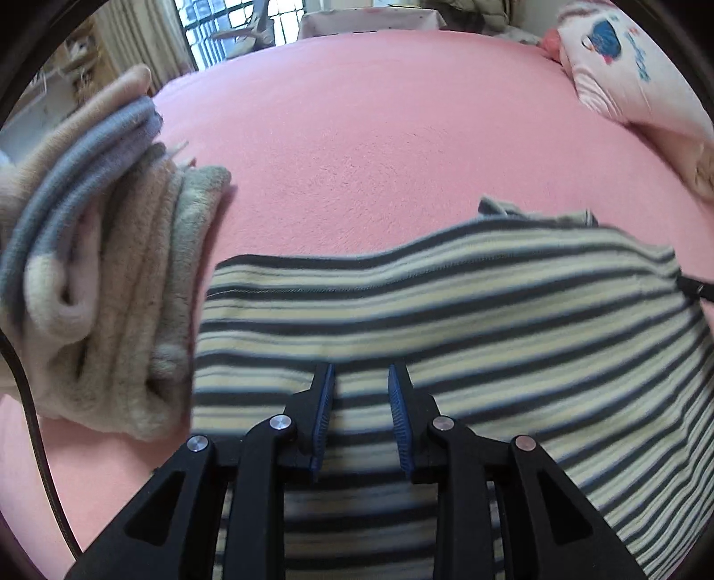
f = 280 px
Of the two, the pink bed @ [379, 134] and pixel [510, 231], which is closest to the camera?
pixel [510, 231]
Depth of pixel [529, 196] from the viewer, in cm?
15.6 centimeters
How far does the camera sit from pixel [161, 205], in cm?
13.6 centimeters
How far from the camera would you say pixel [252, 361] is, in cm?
11.1 centimeters
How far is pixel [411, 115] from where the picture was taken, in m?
0.215 meters
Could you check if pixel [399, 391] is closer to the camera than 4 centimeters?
no
